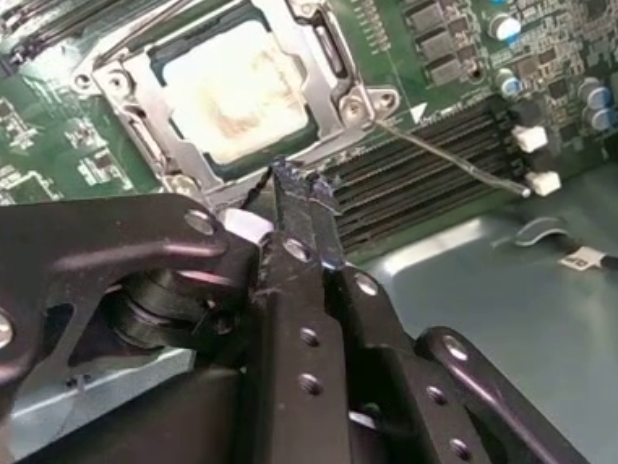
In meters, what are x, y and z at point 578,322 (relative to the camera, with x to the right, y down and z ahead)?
(0.085, 0.029, 0.214)

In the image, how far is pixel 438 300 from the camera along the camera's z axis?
24.7 centimetres

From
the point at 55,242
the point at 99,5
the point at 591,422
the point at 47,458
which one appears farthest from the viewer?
the point at 99,5

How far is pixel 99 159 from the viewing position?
0.24 m

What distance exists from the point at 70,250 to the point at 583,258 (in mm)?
193

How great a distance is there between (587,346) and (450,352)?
0.351ft

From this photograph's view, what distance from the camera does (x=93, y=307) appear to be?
3.68 inches

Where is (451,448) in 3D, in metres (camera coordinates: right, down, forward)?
(0.018, 0.028, 0.084)

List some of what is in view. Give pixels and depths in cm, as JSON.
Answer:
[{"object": "grey metal cpu cover", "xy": [344, 49], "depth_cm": 21.9}, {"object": "pale square cpu", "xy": [234, 99], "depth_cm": 22.3}, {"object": "thin metal lever", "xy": [471, 166], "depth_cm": 25.2}]

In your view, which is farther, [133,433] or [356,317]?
[356,317]

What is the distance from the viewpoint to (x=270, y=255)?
11.7cm

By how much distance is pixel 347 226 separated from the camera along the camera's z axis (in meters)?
0.26

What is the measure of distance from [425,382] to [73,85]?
0.18 m

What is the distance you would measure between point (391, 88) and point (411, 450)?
0.559 ft

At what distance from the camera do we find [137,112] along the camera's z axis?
0.739ft

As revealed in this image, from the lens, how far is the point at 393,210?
0.856 feet

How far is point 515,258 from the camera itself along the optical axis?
0.25 m

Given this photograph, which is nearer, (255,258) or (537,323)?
(255,258)
